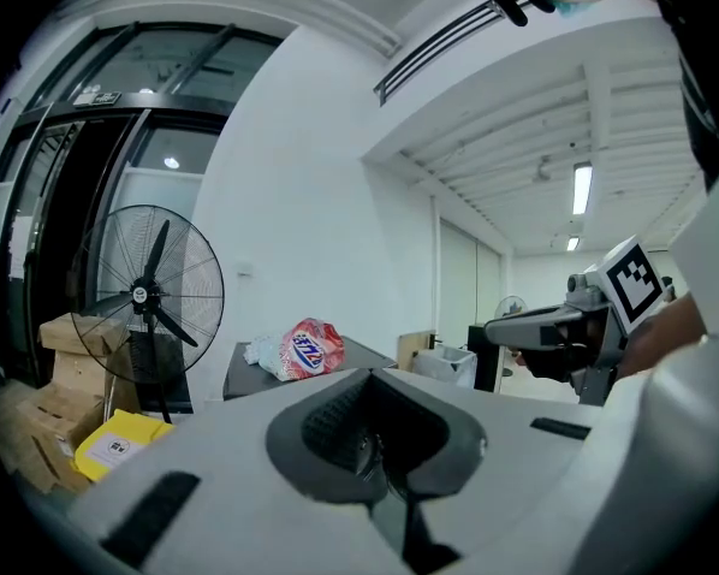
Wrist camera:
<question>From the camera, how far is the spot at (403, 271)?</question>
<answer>1.80 meters.</answer>
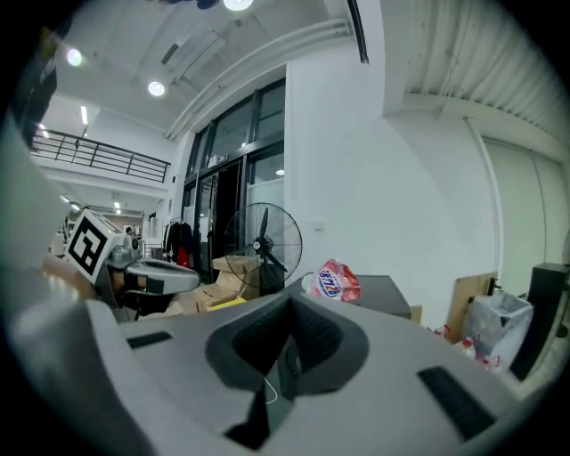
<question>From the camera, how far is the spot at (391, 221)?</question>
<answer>1.00 meters.</answer>
